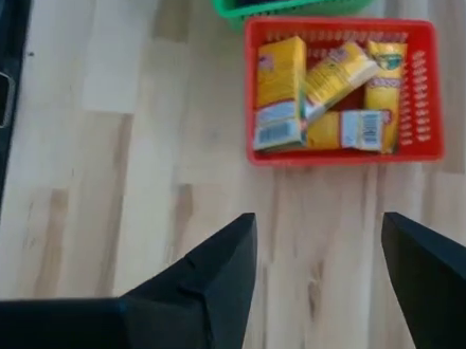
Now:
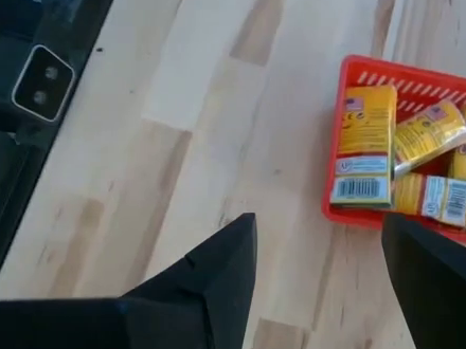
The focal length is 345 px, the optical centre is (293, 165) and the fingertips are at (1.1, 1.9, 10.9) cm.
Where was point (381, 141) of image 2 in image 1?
[289, 89]
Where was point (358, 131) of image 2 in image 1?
[270, 84]
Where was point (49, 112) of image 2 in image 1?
out of view
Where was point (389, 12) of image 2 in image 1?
out of view
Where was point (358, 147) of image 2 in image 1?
[271, 98]
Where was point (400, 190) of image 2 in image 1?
[320, 129]
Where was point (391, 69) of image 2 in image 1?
[292, 23]
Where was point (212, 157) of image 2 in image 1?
[155, 132]
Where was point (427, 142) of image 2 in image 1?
[334, 82]
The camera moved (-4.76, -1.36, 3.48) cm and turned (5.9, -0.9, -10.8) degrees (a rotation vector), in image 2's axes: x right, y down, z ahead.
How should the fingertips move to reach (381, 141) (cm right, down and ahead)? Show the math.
Same point in image 1: (289, 89)
Lens distortion: small
With the camera's turn undone = (289, 89) rotated by (-5.9, 0.9, 10.8) degrees = (305, 126)
Parallax in x = 305 − 381 = -76 px
Pixels from centre = 305 − 293 = 12 px
Depth = (focal length × move right − pixels from centre × move ahead) / parallax = (345 × (-4.76) − 12 × 3.48) / (-76) = (-1642.2 − 41.76) / (-76) = -1683.96 / (-76) = 22.2 cm
Right of the camera = (x − centre x) × depth / focal length = (381 − 293) × 22.2 / 345 = 5.7 cm
Down from the camera = (y − centre y) × depth / focal length = (141 − 165) × 22.2 / 345 = -1.5 cm
Offset = (right, down, depth) − fingertips = (5.7, -1.5, 22.2) − (1.1, 1.9, 10.9) = (4.6, -3.4, 11.3) cm
Between the fingers? no
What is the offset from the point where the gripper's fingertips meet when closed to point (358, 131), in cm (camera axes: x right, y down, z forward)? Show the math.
Same point in image 1: (270, 84)
Lens distortion: small
With the camera's turn undone = (270, 84) rotated by (-5.9, 0.9, 10.8) degrees = (288, 118)
Parallax in x = 288 − 358 = -70 px
Pixels from centre = 288 − 293 = -5 px
Depth = (focal length × move right − pixels from centre × move ahead) / parallax = (345 × (-4.76) − (-5) × 3.48) / (-70) = (-1642.2 − (-17.4)) / (-70) = -1624.8 / (-70) = 23.2 cm
Right of the camera = (x − centre x) × depth / focal length = (358 − 293) × 23.2 / 345 = 4.4 cm
Down from the camera = (y − centre y) × depth / focal length = (131 − 165) × 23.2 / 345 = -2.3 cm
Offset = (right, down, depth) − fingertips = (4.4, -2.3, 23.2) − (1.1, 1.9, 10.9) = (3.3, -4.2, 12.3) cm
Between the fingers? no
